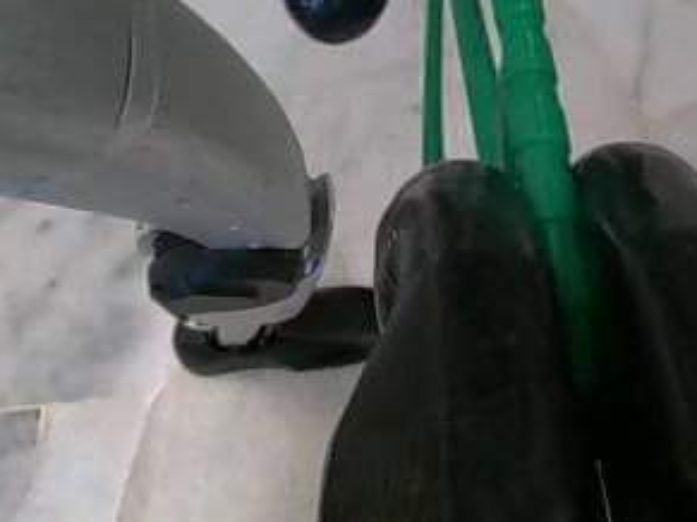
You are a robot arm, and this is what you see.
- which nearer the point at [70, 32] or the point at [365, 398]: The point at [365, 398]
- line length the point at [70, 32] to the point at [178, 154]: 6.9 cm
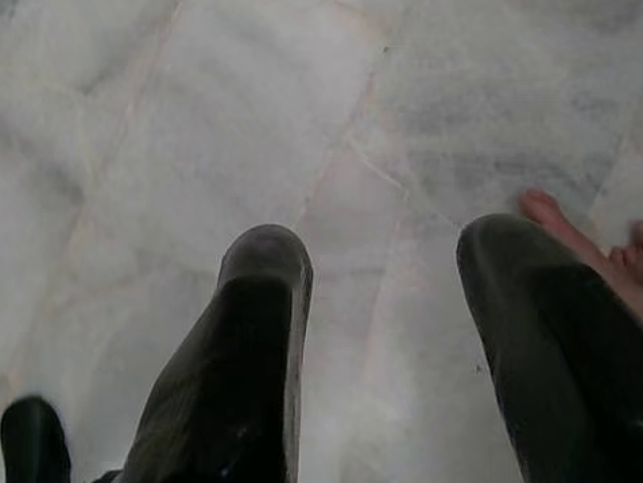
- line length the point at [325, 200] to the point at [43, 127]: 37.2 cm
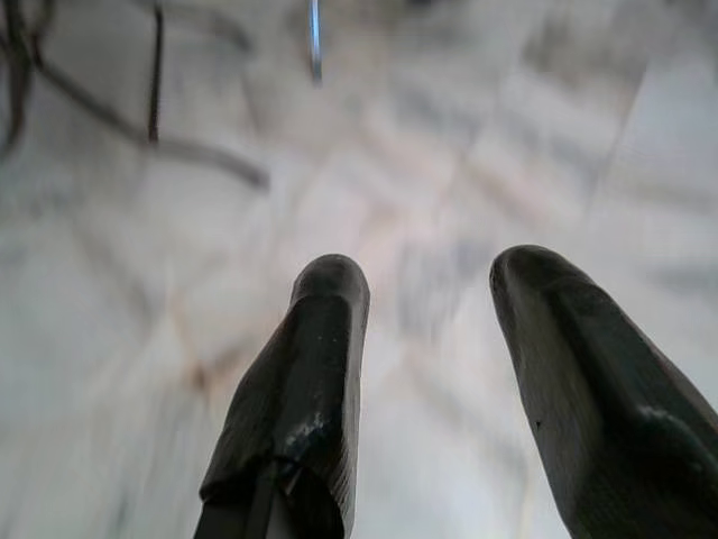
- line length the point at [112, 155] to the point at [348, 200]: 52.3 cm
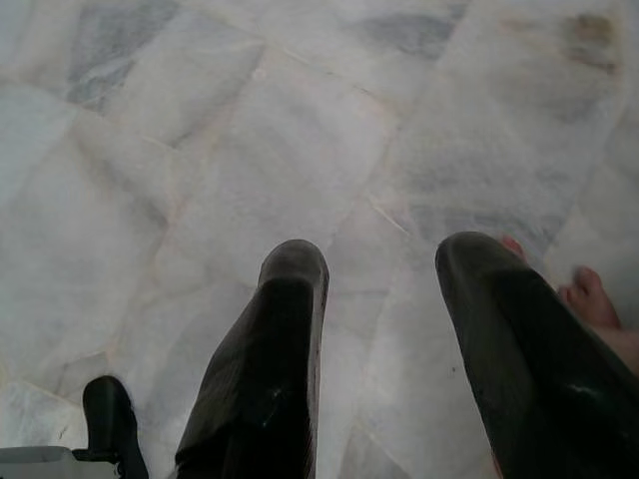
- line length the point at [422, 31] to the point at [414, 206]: 31.7 cm
